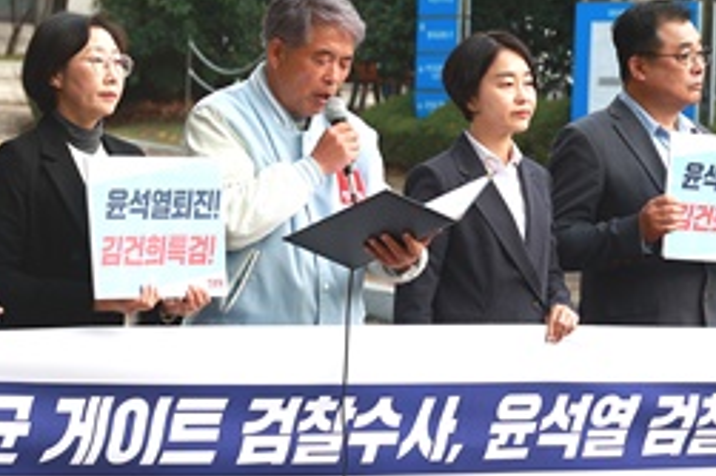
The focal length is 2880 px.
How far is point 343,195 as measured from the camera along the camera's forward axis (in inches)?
322

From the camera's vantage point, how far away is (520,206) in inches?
334

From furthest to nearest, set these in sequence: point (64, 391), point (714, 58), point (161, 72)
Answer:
point (161, 72)
point (714, 58)
point (64, 391)

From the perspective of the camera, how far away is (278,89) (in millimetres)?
8078

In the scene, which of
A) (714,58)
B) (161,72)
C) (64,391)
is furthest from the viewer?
(161,72)

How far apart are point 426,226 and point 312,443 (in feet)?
2.24

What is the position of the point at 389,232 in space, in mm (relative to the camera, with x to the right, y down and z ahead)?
(84, -15, 7685)

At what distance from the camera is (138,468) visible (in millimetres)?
7580

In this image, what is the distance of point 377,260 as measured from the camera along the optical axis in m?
7.88

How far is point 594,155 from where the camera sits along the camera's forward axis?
8689mm

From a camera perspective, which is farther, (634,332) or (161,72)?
(161,72)

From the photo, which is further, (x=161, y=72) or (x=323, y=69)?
(x=161, y=72)

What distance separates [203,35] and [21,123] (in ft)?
11.2

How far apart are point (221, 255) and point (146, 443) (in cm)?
54

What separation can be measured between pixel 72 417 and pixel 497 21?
32482mm

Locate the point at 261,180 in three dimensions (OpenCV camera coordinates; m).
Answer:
(-0.26, -0.16, 7.83)

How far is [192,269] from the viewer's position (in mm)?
7479

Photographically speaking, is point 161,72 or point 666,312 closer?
point 666,312

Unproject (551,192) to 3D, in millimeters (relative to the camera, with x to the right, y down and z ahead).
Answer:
(585, -138, 8700)

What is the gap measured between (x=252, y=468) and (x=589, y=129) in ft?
5.54

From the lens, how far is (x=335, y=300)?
8.12 meters

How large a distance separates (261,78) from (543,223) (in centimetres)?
100

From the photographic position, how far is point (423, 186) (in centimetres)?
844
